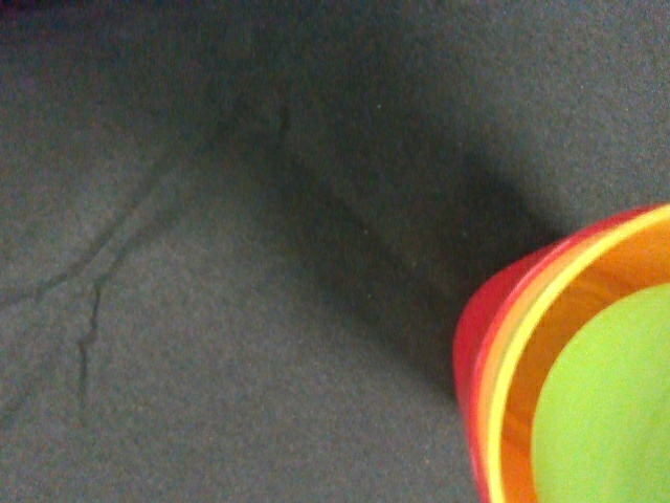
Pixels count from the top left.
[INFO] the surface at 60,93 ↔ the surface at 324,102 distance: 8.2 cm
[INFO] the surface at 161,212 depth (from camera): 19.9 cm
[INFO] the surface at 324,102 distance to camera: 19.8 cm
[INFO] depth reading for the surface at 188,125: 19.9 cm
